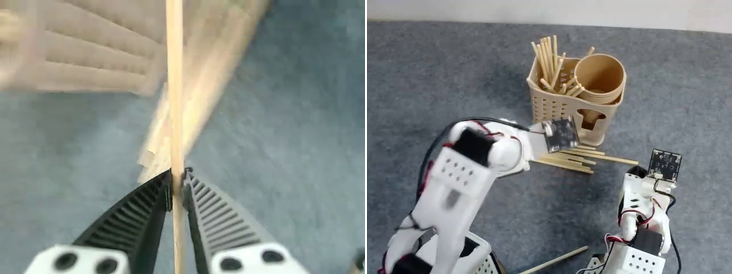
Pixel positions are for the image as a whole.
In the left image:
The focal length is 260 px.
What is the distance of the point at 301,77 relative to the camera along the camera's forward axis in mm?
209

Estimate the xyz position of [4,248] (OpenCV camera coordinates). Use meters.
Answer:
(-0.246, 0.156, 0.356)

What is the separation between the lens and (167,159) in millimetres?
256

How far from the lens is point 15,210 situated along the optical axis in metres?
0.337

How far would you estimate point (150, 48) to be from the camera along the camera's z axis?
0.777 ft

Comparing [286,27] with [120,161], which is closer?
[286,27]

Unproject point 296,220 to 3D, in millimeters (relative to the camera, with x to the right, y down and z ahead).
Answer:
(101, 74, 229)

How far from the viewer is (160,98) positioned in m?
0.248

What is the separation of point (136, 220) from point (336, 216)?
19.7cm

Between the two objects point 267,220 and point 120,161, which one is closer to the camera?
point 267,220

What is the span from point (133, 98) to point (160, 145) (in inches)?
2.16

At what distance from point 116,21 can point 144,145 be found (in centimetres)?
12.5

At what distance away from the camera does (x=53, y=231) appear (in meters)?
0.322

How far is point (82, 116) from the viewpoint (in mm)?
279

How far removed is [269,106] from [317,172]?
6.9cm

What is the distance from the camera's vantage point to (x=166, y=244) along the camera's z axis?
0.897 ft

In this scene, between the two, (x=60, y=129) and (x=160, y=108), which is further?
(x=60, y=129)
